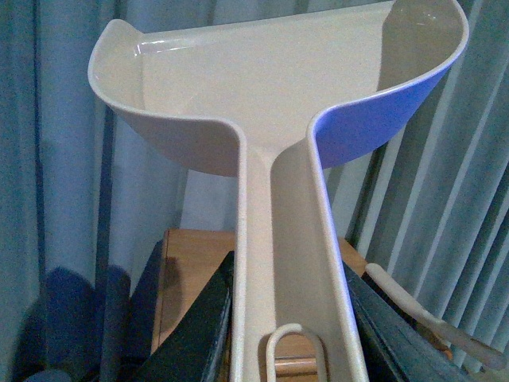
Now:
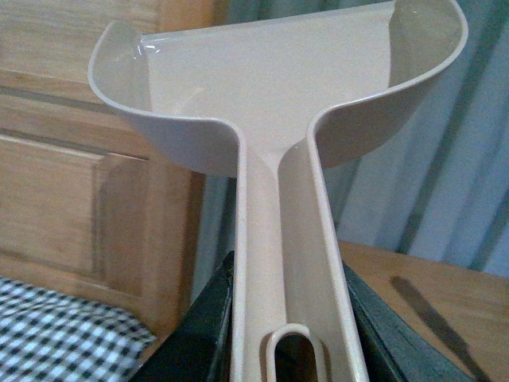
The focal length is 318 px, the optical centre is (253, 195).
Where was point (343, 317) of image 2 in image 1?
on the gripper
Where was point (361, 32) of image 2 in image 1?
[361, 32]
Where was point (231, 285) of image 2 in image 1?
on the gripper
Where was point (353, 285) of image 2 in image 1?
on the gripper
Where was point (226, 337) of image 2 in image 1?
on the gripper
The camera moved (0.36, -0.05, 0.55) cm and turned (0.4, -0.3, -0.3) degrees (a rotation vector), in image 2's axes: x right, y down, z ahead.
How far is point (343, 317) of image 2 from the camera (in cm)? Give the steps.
Same point in image 1: it moves with the camera, so can't triangulate
Depth by eye ≈ 6.8 cm
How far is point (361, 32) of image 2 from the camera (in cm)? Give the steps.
Same point in image 1: (361, 32)
Lens distortion: small
With the camera's turn undone = (361, 32) rotated by (-0.4, 0.3, 0.3) degrees = (363, 35)
Disparity in y = 35 - 32 = 3 px, too small to triangulate
Depth by eye ≈ 23.0 cm
